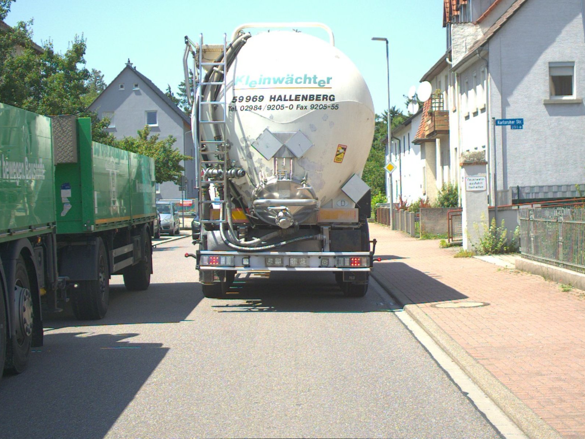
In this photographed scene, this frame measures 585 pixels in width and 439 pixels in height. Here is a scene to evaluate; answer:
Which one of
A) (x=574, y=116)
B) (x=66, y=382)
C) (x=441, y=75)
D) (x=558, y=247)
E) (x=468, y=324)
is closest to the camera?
(x=66, y=382)

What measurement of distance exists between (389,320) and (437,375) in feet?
15.7

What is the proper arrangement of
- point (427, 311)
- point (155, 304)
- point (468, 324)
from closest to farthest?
point (468, 324) < point (427, 311) < point (155, 304)

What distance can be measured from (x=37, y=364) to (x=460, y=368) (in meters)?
3.76

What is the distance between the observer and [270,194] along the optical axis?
16241mm

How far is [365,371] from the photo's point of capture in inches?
433

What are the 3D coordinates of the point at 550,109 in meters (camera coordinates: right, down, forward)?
(9.23, -3.92, 44.85)

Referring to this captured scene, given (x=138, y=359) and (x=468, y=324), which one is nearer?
(x=138, y=359)

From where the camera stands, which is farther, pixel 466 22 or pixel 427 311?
pixel 466 22

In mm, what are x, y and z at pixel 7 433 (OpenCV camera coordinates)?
(-1851, 1377, 8130)

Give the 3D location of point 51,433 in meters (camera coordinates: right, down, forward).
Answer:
(-1.56, 1.38, 8.14)

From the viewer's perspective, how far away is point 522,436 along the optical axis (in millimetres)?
7978

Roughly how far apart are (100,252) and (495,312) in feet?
16.5

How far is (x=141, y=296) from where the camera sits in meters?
19.4

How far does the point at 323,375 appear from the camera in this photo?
10702 millimetres

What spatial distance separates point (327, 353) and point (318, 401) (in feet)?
8.82

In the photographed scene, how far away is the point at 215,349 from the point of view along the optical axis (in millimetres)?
12430

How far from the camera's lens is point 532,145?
44.9 m

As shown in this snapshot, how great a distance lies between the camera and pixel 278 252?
16.1m

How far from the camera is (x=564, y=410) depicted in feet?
28.6

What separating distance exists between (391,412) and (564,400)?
50.9 inches

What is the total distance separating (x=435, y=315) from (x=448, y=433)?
7.38 m
